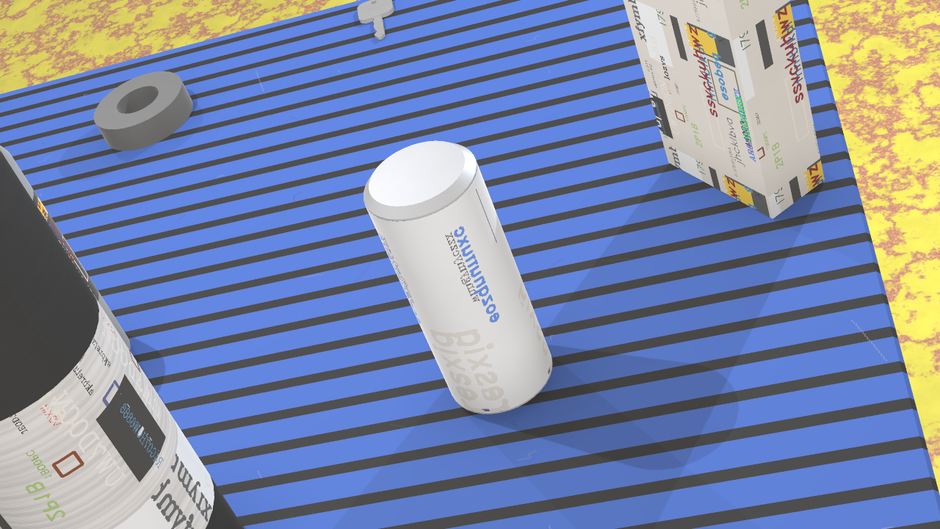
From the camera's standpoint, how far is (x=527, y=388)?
690mm

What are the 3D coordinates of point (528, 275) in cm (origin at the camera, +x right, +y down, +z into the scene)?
(3.1, 0.6, 77.1)

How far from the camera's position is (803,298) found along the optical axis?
2.278ft

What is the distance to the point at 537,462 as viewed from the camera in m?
0.668

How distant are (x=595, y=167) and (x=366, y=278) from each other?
14.6 cm

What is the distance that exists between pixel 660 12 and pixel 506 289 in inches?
6.56

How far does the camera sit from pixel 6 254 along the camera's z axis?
535 millimetres

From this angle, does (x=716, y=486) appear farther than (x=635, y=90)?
No

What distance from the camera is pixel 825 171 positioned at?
2.490 ft

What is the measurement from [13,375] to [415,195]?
182mm

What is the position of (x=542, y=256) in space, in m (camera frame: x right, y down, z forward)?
(0.039, -0.005, 0.779)

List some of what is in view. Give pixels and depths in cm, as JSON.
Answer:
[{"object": "can", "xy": [459, 275], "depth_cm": 63.9}]

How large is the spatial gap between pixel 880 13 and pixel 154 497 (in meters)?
1.754

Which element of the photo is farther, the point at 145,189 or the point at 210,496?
the point at 145,189

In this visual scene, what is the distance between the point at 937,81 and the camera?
6.471 feet

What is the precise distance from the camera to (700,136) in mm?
755

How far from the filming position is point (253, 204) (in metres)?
0.904

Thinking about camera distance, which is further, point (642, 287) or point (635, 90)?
point (635, 90)
